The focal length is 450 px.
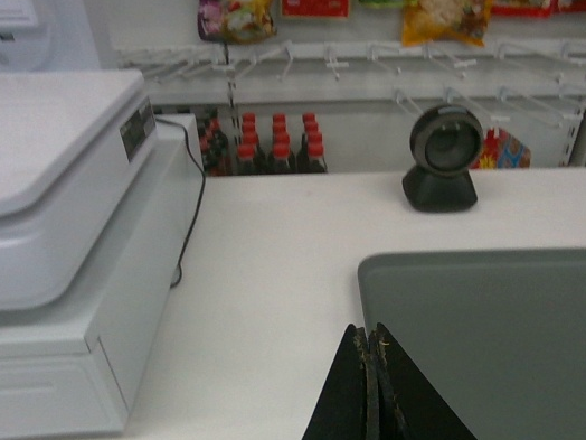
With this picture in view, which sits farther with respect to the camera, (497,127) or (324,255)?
(497,127)

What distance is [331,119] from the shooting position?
1.10m

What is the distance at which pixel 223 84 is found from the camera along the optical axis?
3.438 ft

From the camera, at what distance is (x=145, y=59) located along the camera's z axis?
3.321 feet

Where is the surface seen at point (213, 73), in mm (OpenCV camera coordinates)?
(-176, -328, 1037)

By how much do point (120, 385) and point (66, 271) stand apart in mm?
92

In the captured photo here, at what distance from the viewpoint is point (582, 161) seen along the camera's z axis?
116.2 cm

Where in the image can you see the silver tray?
[537,353]

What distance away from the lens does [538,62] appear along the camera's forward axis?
1.03m

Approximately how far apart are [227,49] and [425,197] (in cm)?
62.0

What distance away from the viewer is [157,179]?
0.45m

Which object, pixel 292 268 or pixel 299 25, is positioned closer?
pixel 292 268

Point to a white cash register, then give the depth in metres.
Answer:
[45,241], 0.266 metres

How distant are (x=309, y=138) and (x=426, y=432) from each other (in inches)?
34.77

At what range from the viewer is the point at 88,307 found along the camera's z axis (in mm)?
293

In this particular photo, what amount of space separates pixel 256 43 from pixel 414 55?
349mm

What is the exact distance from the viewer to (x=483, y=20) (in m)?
0.94

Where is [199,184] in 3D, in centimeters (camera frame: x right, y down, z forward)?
(-12.4, -4.8, 62.3)

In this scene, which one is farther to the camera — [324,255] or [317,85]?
[317,85]
